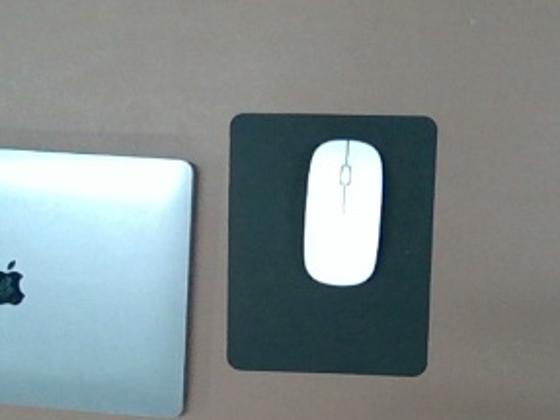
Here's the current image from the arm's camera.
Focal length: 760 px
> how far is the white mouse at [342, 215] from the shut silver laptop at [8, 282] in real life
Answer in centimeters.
28.2 cm
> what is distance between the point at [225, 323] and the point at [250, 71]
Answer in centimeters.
20.4 cm
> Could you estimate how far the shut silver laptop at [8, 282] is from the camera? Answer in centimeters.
63.1 cm
